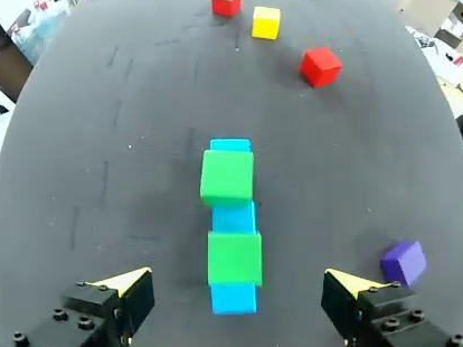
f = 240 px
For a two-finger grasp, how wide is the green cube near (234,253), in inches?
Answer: About 1.2 inches.
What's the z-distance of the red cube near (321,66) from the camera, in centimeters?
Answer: About 20.5 centimeters.
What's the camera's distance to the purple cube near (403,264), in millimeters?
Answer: About 155 millimeters.
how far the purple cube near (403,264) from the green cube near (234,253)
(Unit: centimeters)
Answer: About 14.7 centimeters.
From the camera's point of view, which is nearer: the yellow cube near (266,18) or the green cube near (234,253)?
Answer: The green cube.
